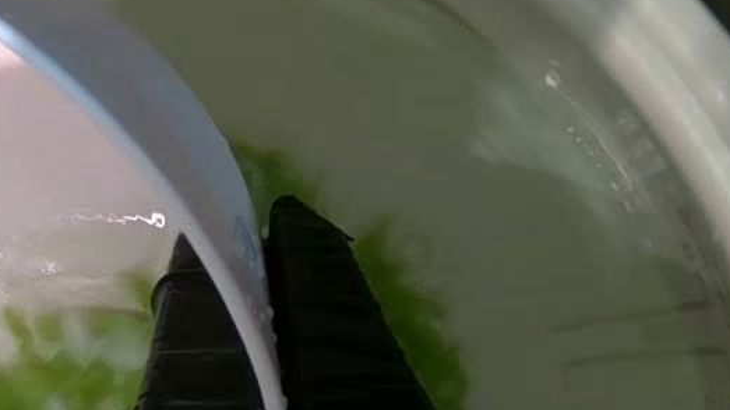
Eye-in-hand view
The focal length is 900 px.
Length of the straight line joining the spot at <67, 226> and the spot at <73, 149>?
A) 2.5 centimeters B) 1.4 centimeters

B) 1.4 centimeters

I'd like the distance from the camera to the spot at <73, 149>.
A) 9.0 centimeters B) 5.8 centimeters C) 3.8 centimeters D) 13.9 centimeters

D) 13.9 centimeters

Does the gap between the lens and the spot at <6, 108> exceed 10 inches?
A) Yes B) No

B) No

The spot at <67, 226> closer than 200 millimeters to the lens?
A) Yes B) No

A) Yes

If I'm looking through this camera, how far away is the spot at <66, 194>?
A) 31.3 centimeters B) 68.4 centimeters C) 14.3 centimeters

C) 14.3 centimeters

